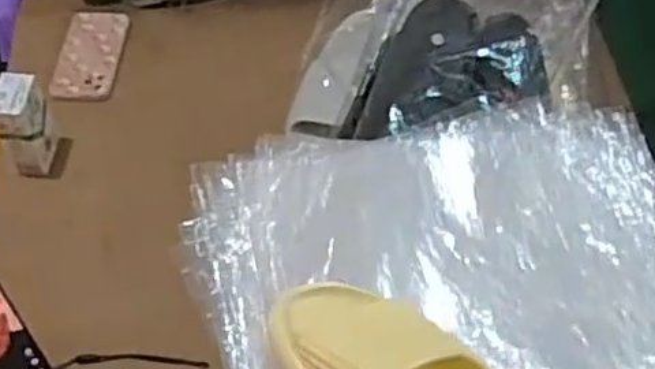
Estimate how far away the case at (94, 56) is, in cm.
109.9
